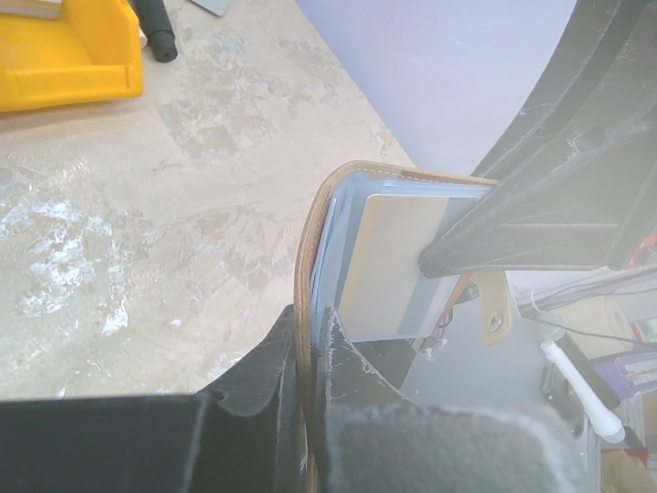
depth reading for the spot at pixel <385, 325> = 19.8 cm
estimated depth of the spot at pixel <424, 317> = 20.2 cm
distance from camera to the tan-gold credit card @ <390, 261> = 17.3 cm
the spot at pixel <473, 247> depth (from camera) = 17.0 cm
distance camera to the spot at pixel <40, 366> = 27.6 cm
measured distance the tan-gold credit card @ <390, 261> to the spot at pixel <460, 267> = 3.2 cm
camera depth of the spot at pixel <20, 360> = 27.0 cm
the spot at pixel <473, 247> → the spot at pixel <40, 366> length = 29.6 cm
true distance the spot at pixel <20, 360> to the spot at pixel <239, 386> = 28.0 cm
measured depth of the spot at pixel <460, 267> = 17.6 cm
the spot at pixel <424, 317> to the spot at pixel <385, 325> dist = 2.1 cm
